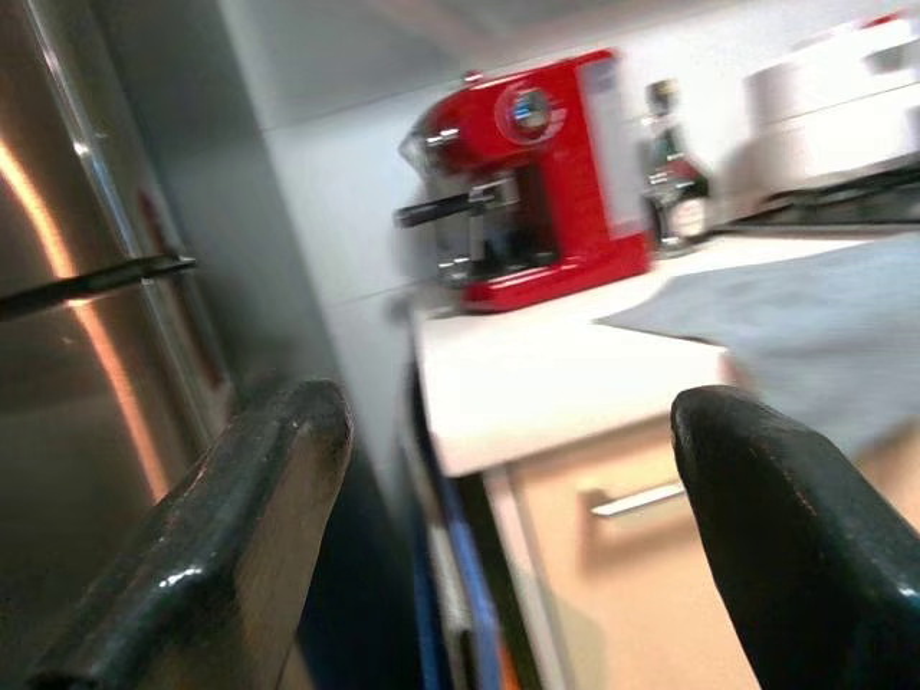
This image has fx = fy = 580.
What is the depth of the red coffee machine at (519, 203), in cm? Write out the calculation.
Actual size: about 25.4 cm
Endpoints: (495, 79), (539, 301)
Size in the image = sqrt((539 - 495)^2 + (301 - 79)^2) = 226 px
Depth = focal length * actual size / size in the image = 580 * 25.4 / 226 = 65.2 cm
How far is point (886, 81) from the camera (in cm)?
68.4
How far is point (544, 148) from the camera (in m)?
0.662
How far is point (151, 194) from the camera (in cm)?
36.2
